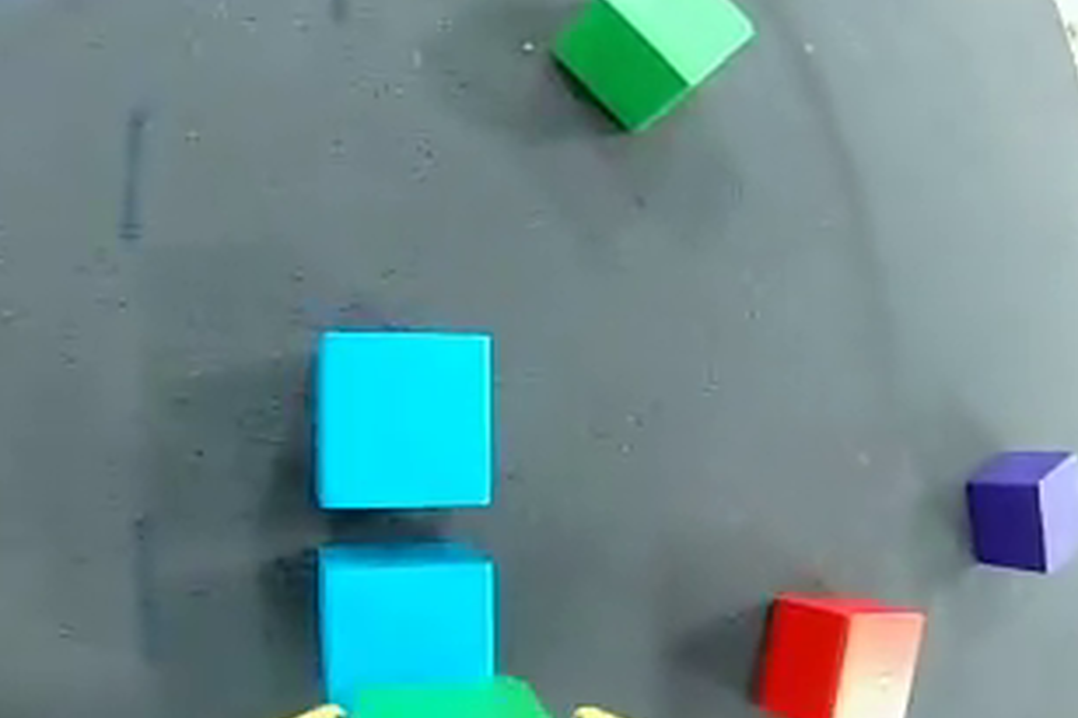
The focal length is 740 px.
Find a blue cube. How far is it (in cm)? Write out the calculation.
Location: (404, 397)
Edge pixels: (316, 420), (491, 420)
Span in pixels = 491 - 316 = 175 px
Physical span: about 3.0 cm
Depth = focal length * physical span / span in pixels = 740 * 3.0 / 175 = 12.7 cm
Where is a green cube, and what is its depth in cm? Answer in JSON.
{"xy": [652, 36], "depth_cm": 13.8}
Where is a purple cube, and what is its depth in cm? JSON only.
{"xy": [1027, 495], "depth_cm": 17.2}
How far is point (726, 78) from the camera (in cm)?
17.7
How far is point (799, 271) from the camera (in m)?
0.18
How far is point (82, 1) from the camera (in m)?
0.14
